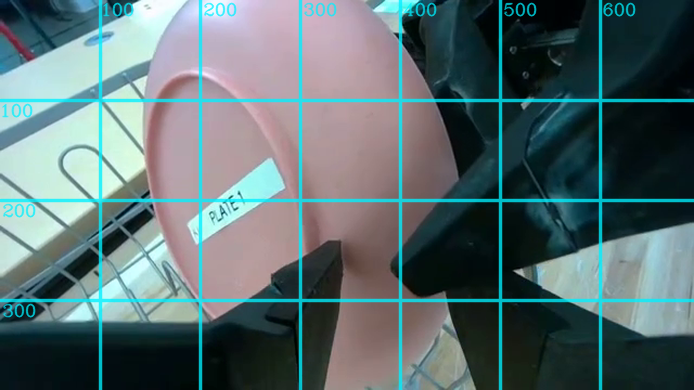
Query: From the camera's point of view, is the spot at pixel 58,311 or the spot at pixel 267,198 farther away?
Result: Probably the spot at pixel 58,311.
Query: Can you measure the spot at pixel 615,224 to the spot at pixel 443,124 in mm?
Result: Approximately 53 mm.
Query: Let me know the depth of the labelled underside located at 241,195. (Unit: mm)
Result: Its depth is about 136 mm.
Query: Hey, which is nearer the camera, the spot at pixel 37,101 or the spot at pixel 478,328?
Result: The spot at pixel 478,328, I think.
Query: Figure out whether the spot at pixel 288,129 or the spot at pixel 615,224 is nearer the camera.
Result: It looks like the spot at pixel 615,224 is nearer.
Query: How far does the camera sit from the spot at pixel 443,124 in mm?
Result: It's about 107 mm away.
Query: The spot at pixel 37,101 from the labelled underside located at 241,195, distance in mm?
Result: Roughly 772 mm in a straight line.
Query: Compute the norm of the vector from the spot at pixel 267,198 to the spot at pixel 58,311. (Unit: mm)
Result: Around 301 mm, point to point.
